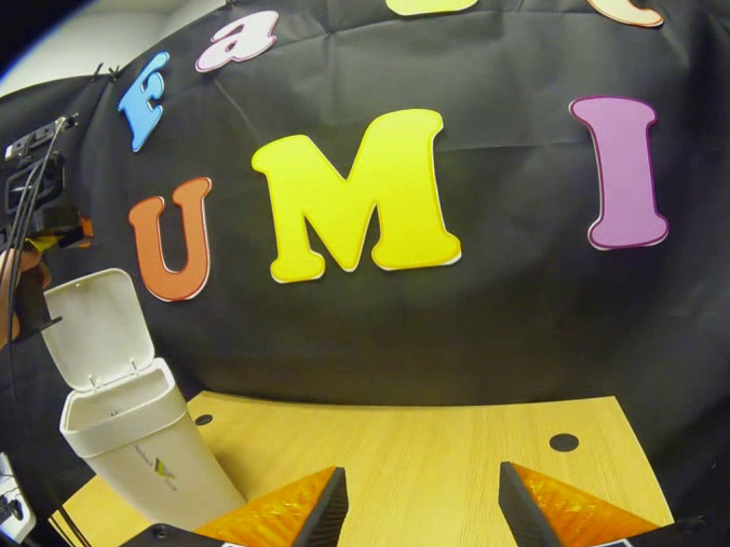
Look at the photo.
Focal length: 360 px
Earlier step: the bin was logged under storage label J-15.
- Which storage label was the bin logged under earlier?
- The bin was logged under storage label J-15.
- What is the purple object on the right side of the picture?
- It is a purple letter I fixed to the black backdrop.
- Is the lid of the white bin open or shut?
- It is open.
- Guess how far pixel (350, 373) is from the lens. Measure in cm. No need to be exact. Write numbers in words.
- sixty-eight centimetres
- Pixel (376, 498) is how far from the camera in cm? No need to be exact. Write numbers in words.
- forty-three centimetres
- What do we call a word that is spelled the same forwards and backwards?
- It is called a palindrome.
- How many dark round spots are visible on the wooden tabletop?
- Two.
